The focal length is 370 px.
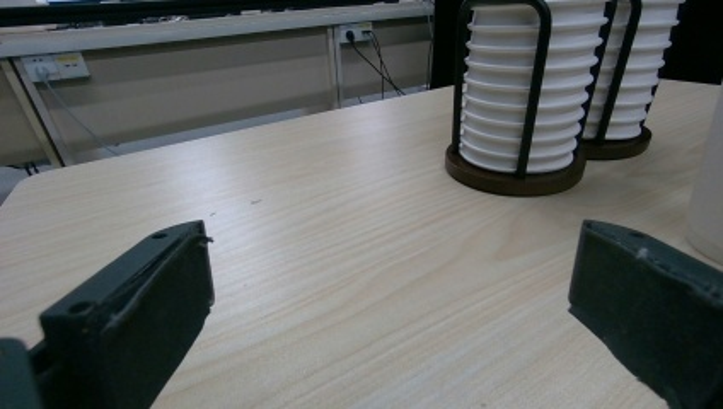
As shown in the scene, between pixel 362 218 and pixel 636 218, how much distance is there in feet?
0.566

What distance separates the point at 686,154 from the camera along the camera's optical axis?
1.015 ft

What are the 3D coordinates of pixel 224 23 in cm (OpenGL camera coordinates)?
(-48.9, 64.8, -130.9)

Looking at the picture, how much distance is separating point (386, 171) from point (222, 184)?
134 mm

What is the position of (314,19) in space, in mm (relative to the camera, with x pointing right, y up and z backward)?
(-187, 737, -1464)

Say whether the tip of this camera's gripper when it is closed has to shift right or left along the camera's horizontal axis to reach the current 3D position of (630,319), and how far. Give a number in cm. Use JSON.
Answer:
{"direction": "right", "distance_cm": 4.3}

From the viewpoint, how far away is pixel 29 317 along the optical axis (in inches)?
7.09

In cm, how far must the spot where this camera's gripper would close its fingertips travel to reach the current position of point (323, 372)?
7.2

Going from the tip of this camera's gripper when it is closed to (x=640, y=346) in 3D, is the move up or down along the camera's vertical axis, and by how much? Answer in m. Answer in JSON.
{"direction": "down", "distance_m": 0.020}

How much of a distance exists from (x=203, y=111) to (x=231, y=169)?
134.6 centimetres

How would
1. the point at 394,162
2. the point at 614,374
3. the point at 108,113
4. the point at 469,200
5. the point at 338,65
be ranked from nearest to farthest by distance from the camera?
the point at 614,374
the point at 469,200
the point at 394,162
the point at 108,113
the point at 338,65

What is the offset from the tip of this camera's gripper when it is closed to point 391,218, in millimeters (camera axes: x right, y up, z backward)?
(10, -2, -131)

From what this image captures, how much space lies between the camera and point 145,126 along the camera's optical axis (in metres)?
1.427

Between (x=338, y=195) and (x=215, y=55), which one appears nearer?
(x=338, y=195)

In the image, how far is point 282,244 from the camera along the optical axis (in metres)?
0.224

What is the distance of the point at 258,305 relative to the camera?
17.9 centimetres

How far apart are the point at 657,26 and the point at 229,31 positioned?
1.362 meters

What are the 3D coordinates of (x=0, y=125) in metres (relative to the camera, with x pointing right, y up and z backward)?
(-1.155, 0.255, -1.179)

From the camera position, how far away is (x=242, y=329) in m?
0.167

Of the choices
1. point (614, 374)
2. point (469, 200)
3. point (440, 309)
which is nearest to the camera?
point (614, 374)

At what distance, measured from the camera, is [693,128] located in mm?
361

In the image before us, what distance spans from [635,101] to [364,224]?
24.3 cm

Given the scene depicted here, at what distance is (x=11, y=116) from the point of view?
118.3cm

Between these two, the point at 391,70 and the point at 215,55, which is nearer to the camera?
the point at 215,55

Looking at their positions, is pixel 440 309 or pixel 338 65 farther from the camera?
pixel 338 65

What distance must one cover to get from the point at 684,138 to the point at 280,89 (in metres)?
1.535

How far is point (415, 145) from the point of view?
357 millimetres
